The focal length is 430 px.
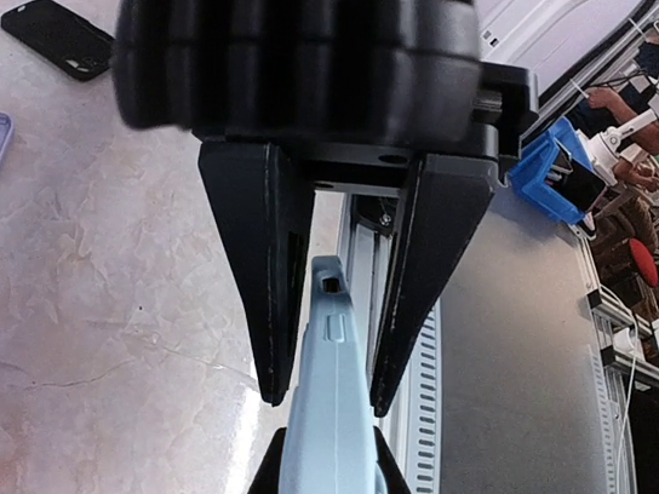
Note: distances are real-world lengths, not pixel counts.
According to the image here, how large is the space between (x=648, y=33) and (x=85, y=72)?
75.8cm

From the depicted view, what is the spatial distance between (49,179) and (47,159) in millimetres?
22

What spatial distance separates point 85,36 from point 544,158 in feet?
2.251

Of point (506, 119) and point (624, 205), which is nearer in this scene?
point (506, 119)

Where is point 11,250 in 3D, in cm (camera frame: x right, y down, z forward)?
(-22.7, 0.4, 24.8)

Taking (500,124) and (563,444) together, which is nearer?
(500,124)

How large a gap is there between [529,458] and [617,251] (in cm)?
251.6

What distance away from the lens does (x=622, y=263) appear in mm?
2272

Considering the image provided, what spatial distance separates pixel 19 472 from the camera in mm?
185

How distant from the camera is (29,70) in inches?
12.69

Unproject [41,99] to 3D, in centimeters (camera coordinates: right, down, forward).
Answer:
(-26.6, -13.4, 31.8)

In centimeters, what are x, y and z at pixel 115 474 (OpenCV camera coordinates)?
(-13.2, 14.3, 21.9)

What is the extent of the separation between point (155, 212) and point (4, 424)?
0.203m

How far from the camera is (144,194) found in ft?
1.093

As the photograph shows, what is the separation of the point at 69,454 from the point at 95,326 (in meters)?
0.090

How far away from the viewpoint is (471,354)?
436 millimetres

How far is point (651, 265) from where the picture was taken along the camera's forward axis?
2.210 m

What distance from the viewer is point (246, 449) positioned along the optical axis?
0.273m

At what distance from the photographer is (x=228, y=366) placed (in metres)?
0.299

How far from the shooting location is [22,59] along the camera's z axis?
0.323 m

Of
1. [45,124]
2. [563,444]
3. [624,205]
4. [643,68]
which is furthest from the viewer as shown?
[624,205]

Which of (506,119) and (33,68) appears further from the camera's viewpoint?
(33,68)

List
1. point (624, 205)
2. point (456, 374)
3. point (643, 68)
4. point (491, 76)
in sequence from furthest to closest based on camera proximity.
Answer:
point (624, 205), point (643, 68), point (456, 374), point (491, 76)
